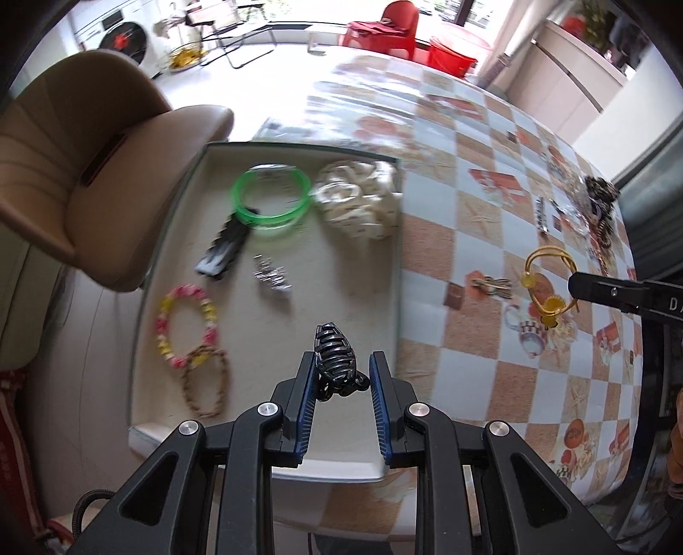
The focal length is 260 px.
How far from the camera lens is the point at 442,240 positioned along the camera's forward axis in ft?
0.850

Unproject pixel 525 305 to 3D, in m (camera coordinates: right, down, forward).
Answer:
(0.206, 0.015, 0.249)

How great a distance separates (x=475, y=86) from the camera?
372mm

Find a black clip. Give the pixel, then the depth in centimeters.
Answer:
(222, 250), 21.7 centimeters

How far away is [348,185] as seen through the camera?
0.230 meters

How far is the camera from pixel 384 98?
327 millimetres

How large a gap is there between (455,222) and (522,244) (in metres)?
0.102

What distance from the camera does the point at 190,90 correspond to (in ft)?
3.613

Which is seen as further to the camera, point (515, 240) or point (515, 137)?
point (515, 137)

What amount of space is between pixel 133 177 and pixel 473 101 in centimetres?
69.4

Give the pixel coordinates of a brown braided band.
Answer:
(205, 384)

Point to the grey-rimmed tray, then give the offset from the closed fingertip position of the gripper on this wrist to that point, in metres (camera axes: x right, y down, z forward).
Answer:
[394,273], offset (0.042, -0.050, 0.085)

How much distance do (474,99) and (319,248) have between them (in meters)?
0.441

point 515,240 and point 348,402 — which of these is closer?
point 348,402

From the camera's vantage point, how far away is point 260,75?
116.2 cm

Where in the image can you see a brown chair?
(86,171)

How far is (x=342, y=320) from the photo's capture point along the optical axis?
8.67 inches

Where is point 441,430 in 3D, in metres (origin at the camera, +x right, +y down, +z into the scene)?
(0.028, 0.040, 0.065)

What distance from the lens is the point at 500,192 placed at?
29.4 centimetres

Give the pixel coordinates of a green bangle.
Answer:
(271, 199)

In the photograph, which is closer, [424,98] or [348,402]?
[348,402]

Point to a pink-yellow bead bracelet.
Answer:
[186, 327]

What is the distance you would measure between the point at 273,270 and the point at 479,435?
198 mm
